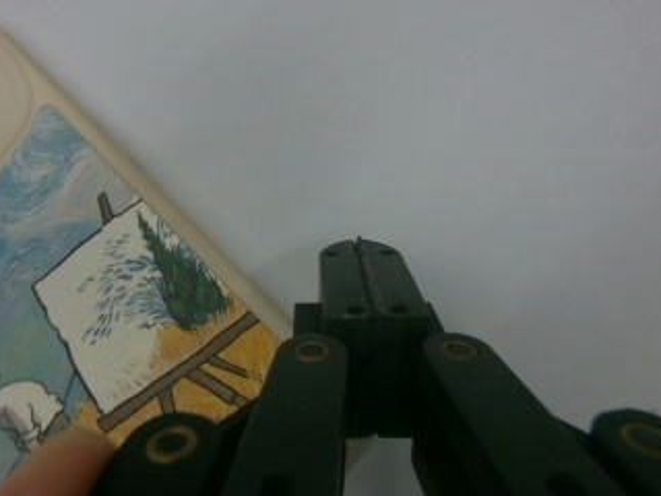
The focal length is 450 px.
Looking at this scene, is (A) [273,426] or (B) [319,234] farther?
(B) [319,234]

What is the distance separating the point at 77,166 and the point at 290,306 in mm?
74

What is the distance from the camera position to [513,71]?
12.7 cm

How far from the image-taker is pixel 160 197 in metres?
0.123

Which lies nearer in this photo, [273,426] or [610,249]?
[273,426]

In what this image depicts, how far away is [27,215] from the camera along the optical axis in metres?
0.124

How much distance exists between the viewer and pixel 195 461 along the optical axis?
0.172 ft

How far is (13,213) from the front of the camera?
0.407ft

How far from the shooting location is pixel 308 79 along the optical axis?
0.426 ft

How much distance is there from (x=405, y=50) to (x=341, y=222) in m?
0.055

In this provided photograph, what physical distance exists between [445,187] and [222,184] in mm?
61

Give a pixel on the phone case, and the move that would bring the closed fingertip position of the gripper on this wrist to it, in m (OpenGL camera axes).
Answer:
(38, 280), offset (-0.086, -0.001, -0.005)

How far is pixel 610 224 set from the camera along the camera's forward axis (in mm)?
116

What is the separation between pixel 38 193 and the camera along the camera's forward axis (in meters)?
0.125

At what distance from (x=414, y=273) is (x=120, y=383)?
77 mm

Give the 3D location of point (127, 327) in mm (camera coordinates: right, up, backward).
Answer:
(-53, -21, -115)

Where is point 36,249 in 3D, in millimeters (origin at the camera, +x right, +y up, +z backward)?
(-81, 0, -121)

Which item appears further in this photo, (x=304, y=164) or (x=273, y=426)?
(x=304, y=164)
